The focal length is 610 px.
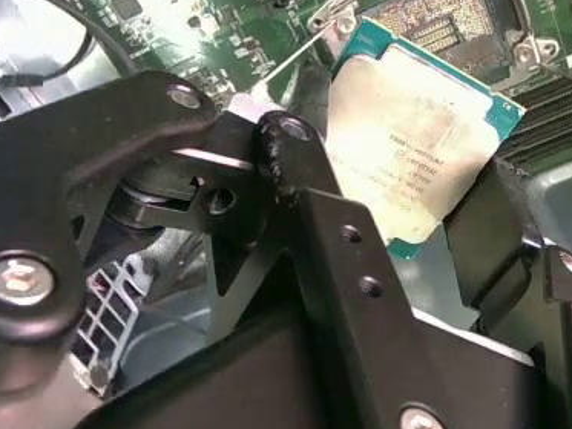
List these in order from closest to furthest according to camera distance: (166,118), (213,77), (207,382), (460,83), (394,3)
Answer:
(207,382), (166,118), (460,83), (394,3), (213,77)

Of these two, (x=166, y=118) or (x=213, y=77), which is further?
(x=213, y=77)

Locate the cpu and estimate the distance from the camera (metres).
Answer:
[422,150], 0.141 metres

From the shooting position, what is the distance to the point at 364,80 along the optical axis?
13.6 centimetres

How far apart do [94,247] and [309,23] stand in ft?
0.66

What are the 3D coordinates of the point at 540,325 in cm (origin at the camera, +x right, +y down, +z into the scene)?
(4.3, 1.9, 9.9)

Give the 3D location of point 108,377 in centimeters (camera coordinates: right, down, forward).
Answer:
(-8.6, 7.9, 31.5)

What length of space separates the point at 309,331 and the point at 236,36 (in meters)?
0.23

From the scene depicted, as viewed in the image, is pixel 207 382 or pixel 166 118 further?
pixel 166 118

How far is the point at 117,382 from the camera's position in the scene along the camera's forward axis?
351 mm

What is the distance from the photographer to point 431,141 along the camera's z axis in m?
0.14

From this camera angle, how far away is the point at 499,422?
0.256 ft

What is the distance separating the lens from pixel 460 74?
0.13 metres

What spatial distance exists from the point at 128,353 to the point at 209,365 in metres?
0.32

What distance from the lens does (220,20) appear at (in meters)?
0.28

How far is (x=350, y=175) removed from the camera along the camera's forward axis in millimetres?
145

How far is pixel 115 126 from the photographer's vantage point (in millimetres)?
92

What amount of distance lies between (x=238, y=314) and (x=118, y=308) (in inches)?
10.21
